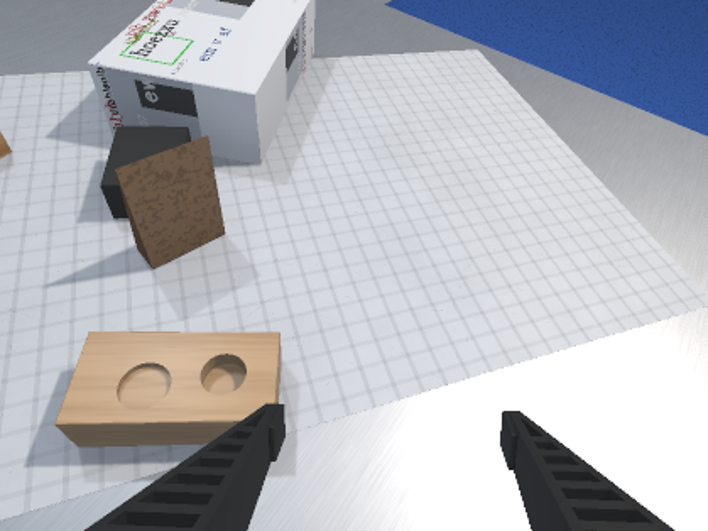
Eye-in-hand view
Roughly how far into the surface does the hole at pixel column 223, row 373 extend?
~1.1 cm
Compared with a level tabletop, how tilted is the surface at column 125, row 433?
~90°
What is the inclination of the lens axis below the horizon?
~51°
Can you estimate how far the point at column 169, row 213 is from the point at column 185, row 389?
~11.6 cm
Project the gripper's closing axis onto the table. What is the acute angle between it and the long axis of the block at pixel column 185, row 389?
~6°
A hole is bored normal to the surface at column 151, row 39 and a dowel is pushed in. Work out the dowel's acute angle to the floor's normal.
~0°
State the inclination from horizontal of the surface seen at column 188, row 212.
~90°
